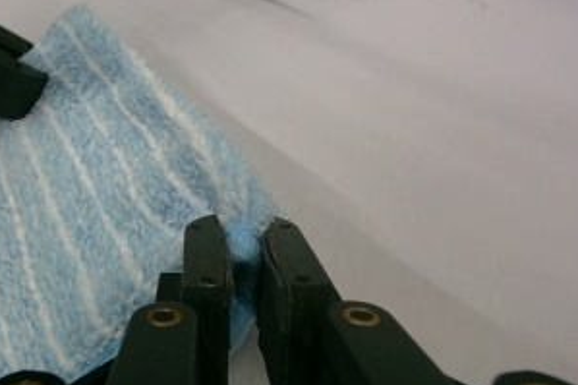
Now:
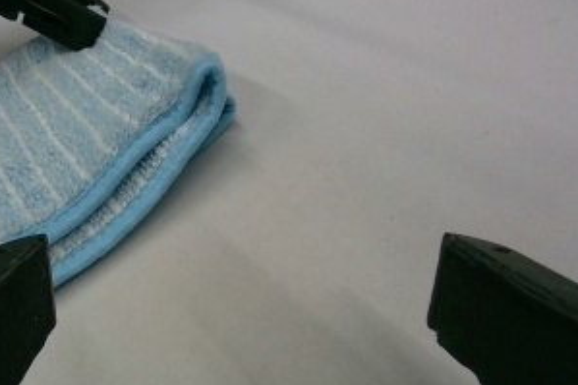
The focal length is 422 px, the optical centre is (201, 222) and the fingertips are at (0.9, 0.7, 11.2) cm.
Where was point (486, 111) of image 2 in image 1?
out of view
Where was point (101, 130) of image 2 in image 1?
[95, 279]
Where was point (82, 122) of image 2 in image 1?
[70, 255]
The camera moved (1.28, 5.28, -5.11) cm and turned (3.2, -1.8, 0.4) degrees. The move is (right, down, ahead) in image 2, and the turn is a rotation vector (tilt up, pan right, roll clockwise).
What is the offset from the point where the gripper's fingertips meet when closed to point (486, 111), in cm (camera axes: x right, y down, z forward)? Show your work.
Match in image 1: out of view, so can't triangulate
Estimated depth: about 16.1 cm
Right of the camera = (x - centre x) * depth / focal length = (486 - 201) * 16.1 / 422 = 10.9 cm
Down from the camera = (y - centre y) * depth / focal length = (111 - 222) * 16.1 / 422 = -4.2 cm
Offset = (right, down, depth) - fingertips = (10.9, -4.2, 16.1) - (0.9, 0.7, 11.2) = (10.0, -4.9, 4.9) cm
If I closed now, would that point be between the fingertips? no
